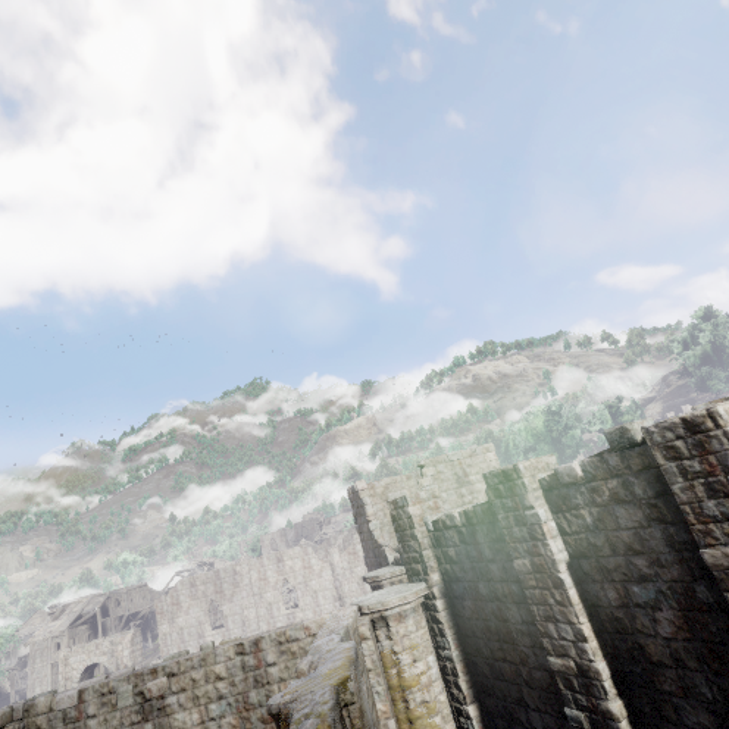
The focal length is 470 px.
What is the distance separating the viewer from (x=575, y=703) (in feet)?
32.5

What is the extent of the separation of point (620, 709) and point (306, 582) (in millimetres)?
44695

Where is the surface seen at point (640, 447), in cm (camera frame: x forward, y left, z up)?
(875, -508, -156)

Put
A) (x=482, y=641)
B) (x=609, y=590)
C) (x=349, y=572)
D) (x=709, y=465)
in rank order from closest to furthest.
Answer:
(x=709, y=465) → (x=609, y=590) → (x=482, y=641) → (x=349, y=572)

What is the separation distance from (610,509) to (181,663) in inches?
461

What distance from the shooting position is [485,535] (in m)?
12.4

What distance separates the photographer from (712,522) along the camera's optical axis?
294 inches

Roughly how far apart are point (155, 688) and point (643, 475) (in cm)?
1325

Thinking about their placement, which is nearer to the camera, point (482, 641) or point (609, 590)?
point (609, 590)

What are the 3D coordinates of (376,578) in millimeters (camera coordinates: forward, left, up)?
(20016, -519, -9075)

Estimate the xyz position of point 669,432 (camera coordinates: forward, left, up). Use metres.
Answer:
(7.92, -5.09, -1.17)

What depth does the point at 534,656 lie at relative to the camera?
37.0 ft

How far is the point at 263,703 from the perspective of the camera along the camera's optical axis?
1247 centimetres

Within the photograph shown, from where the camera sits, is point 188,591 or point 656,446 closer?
point 656,446

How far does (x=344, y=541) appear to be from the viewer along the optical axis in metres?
54.2

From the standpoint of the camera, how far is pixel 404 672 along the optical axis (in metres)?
12.9

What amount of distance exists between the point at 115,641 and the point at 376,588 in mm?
44744

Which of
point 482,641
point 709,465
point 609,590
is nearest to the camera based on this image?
point 709,465

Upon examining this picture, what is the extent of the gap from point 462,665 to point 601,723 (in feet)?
14.9

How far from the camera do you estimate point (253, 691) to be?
1256 cm

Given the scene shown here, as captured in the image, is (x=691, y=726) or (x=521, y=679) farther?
(x=521, y=679)

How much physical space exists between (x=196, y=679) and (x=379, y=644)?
5009 millimetres

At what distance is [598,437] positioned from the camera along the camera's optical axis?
6300 centimetres
